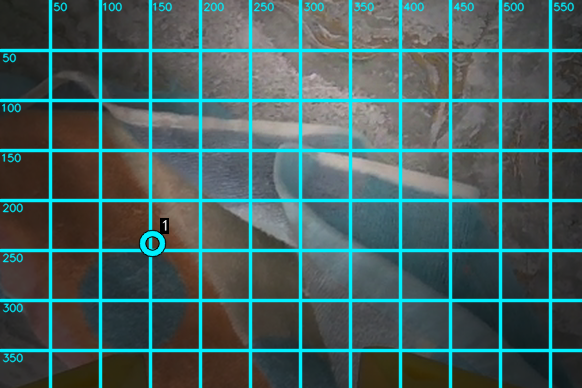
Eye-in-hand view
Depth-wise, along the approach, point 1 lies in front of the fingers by 12 cm.
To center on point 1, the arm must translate left.
